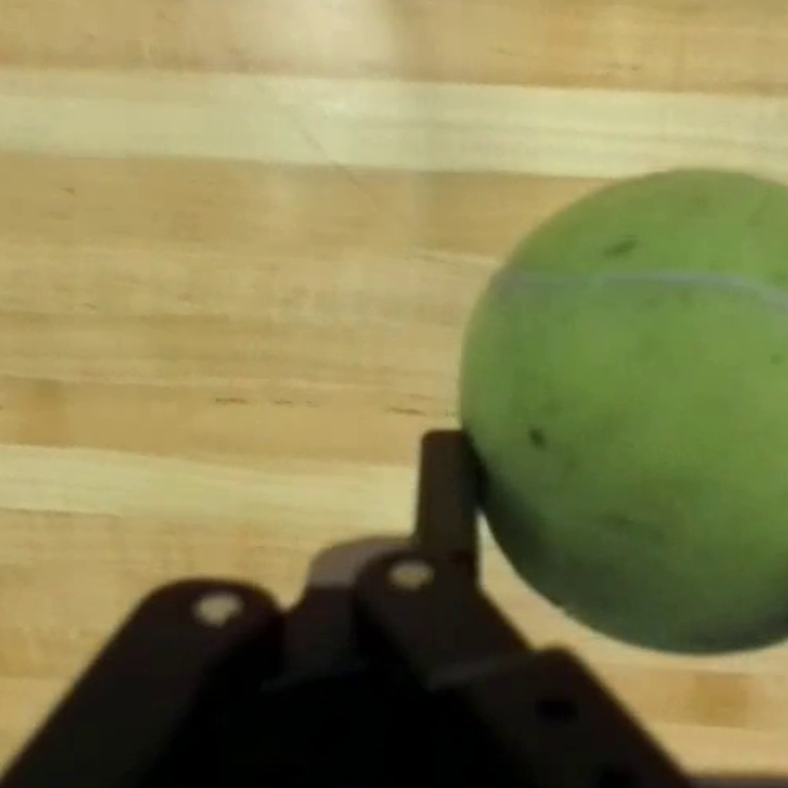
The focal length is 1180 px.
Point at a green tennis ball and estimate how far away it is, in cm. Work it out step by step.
Position in the image: (698, 376)
Endpoints: (647, 176), (764, 645)
Size in the image = sqrt((764 - 647)^2 + (645 - 176)^2) = 483 px
Actual size: about 6.3 cm
Distance from the camera = focal length * actual size / size in the image = 1180 * 6.3 / 483 = 15.4 cm
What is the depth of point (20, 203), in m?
0.374
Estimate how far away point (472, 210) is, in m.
0.366
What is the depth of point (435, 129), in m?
0.356
